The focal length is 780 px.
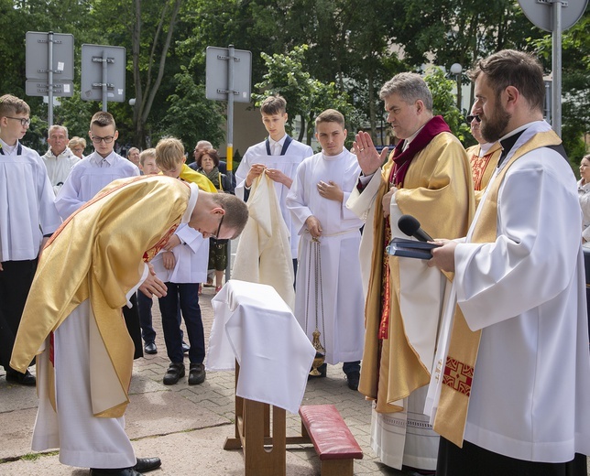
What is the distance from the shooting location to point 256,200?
6.99 meters

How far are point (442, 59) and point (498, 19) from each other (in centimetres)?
265

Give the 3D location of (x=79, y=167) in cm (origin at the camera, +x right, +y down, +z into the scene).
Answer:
(-193, -64, 696)

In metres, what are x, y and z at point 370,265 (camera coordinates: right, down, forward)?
(0.47, 0.17, 4.85)

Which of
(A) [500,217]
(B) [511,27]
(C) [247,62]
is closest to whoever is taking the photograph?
(A) [500,217]

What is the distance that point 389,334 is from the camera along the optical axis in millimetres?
4406

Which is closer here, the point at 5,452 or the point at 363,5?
the point at 5,452

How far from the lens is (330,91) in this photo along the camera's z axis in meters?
21.7

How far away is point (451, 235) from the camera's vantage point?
4.27 metres

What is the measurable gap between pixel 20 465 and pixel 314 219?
3027 mm

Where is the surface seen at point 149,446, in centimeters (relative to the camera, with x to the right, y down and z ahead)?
(-89, 127, 474)

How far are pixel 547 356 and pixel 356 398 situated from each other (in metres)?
3.29

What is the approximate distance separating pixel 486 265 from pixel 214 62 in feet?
24.3

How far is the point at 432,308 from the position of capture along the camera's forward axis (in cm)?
422

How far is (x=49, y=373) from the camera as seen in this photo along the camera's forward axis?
3963 millimetres

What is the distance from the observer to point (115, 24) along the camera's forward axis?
3325 cm

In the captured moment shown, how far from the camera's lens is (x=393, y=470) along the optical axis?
4.48 m

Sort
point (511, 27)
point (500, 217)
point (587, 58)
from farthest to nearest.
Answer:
point (511, 27), point (587, 58), point (500, 217)

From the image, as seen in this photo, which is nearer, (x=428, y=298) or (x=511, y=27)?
(x=428, y=298)

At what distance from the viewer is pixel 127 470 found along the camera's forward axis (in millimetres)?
4078

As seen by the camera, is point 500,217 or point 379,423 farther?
point 379,423

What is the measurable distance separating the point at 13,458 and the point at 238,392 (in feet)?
5.15

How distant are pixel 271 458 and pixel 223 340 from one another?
89 centimetres
